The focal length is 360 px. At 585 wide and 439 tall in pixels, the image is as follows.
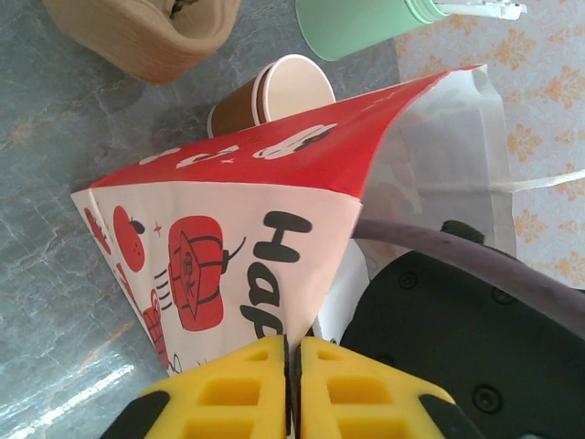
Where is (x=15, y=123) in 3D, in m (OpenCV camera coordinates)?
(-0.192, -0.069, 0.251)

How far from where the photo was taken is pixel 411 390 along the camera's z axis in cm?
6.4

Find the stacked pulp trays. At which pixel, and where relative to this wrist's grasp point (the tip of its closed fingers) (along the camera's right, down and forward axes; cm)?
[137,37], offset (-9.2, -14.6, 12.3)

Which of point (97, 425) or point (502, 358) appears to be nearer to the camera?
point (502, 358)

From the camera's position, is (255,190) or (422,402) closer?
(422,402)

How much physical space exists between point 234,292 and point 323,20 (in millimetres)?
403

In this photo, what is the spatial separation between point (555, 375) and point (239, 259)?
0.282 feet

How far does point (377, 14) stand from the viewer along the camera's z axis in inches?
15.12

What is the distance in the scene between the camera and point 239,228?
0.113 m

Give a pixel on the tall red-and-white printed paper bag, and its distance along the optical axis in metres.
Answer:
(228, 264), 0.122 metres

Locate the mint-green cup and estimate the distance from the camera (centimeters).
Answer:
[365, 22], 39.9 centimeters

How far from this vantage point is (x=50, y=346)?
0.267 m

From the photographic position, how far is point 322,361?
7.5cm

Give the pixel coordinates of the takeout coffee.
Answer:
(274, 95)

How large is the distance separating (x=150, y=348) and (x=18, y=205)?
0.516ft

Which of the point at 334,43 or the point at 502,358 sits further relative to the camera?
the point at 334,43

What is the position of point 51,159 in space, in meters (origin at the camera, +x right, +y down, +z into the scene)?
(-0.177, -0.045, 0.266)

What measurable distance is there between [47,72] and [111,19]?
9.5 cm

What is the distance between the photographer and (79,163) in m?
0.279

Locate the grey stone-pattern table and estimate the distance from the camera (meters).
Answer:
(55,165), 0.268 meters

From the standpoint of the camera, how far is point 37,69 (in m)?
0.259

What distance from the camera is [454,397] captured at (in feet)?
0.289
